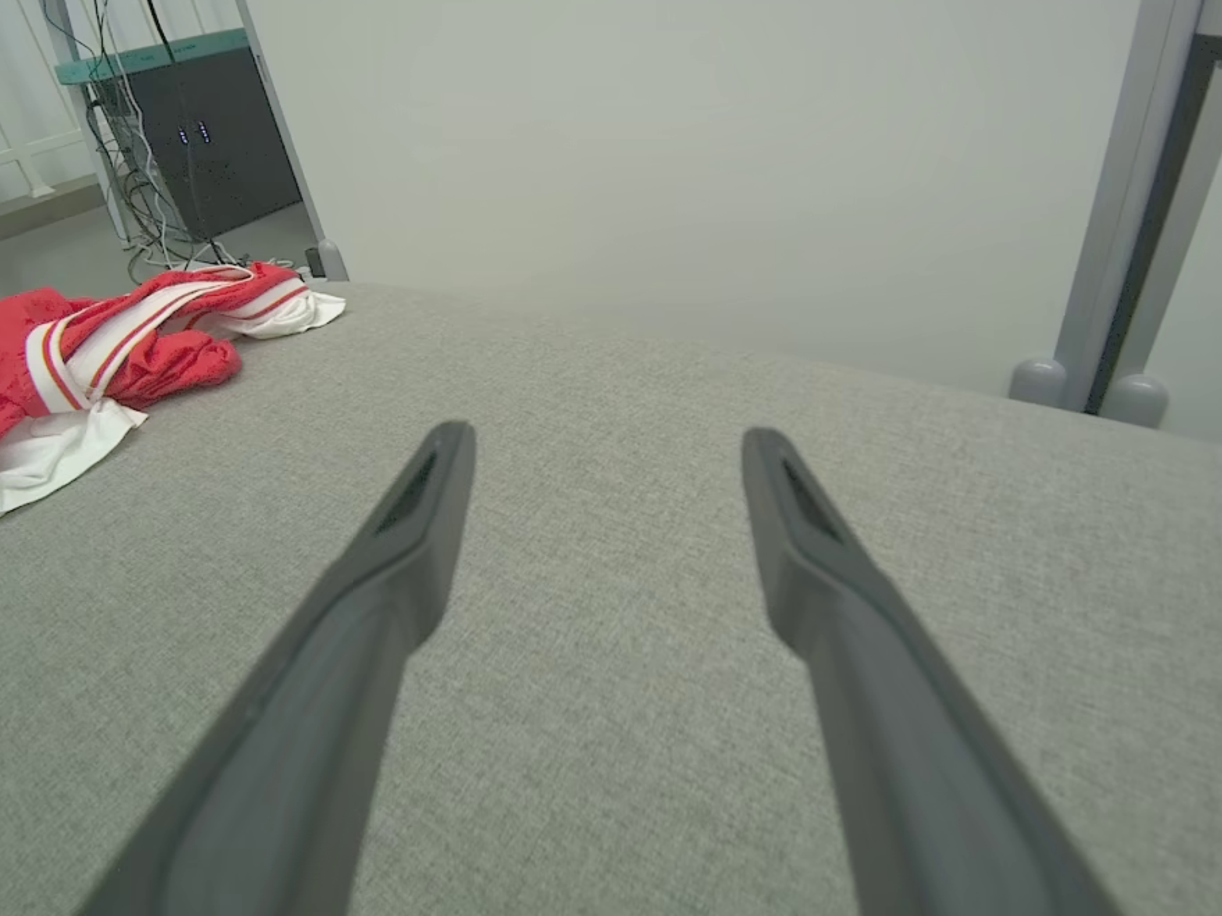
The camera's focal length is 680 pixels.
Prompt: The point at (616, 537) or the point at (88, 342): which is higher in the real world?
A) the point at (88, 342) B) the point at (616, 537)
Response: A)

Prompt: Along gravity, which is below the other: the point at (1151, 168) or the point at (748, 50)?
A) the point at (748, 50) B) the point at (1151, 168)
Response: B)

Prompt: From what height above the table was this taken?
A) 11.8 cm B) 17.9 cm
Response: B)

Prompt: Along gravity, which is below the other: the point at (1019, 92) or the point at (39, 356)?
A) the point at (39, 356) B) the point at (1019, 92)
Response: A)

